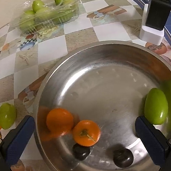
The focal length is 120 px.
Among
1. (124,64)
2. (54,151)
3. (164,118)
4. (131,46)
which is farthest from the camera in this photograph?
(124,64)

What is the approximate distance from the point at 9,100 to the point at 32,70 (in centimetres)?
8.3

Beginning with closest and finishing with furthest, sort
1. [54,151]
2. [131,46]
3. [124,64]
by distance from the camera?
[54,151] → [131,46] → [124,64]

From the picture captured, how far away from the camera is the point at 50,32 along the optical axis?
26.2 cm

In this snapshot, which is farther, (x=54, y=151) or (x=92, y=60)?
(x=92, y=60)

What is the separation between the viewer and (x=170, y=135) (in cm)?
13.7

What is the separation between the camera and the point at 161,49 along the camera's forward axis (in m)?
0.201

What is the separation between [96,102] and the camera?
187 mm

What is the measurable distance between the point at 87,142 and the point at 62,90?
3.75 inches

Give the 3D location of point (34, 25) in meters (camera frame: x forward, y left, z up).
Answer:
(0.247, 0.127, 0.148)

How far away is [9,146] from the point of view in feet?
0.199

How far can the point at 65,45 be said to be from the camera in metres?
0.238

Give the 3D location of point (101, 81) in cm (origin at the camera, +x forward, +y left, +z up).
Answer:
(19.7, -2.6, 0.7)

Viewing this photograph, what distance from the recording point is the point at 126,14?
0.247 meters

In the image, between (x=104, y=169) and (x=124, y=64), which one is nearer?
(x=104, y=169)

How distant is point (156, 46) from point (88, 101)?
179mm

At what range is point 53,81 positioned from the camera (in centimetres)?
18.5

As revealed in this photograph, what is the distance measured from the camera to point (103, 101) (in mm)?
186

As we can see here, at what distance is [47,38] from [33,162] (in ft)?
0.877

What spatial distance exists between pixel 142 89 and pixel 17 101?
0.238m

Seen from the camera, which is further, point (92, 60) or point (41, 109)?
point (92, 60)

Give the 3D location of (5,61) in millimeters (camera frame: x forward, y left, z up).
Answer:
(258, 214, 63)

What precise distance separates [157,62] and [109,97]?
3.91 inches
